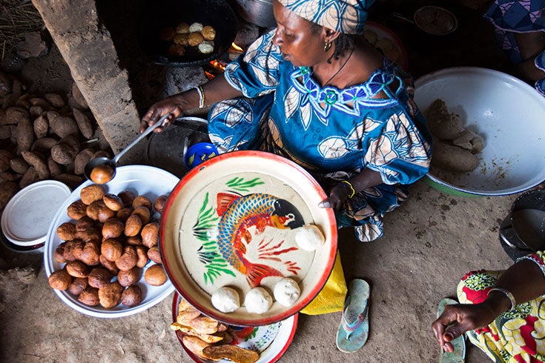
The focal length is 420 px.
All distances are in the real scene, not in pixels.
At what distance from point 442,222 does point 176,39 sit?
223 centimetres

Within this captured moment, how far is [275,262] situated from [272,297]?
0.48 feet

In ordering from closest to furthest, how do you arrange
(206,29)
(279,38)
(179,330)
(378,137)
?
(279,38) → (378,137) → (179,330) → (206,29)

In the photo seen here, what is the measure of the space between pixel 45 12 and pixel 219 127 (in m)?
1.00

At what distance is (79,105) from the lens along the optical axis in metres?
2.88

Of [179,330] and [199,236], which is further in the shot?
[179,330]

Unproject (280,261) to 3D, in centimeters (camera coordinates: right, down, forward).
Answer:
(3, 34, 184)

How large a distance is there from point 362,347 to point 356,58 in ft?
5.50

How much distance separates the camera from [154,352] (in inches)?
92.5

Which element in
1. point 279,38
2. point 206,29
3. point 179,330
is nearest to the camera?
point 279,38

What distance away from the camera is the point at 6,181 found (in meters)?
2.60

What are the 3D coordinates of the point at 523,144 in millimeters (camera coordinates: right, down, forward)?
(1666, -254, 2899)

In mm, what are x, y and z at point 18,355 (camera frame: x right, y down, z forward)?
(-1406, 960, 2261)

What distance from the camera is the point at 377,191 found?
2.17 meters

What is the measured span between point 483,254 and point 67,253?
2.55 meters

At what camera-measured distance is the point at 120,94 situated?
225cm

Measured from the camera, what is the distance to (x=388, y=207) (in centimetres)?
222

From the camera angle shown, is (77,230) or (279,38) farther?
(77,230)

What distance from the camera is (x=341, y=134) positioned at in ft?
6.14

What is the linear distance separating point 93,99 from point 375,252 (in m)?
1.95

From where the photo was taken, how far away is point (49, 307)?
7.84 ft

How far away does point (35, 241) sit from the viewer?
2.42 metres

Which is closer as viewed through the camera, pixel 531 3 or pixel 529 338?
pixel 529 338
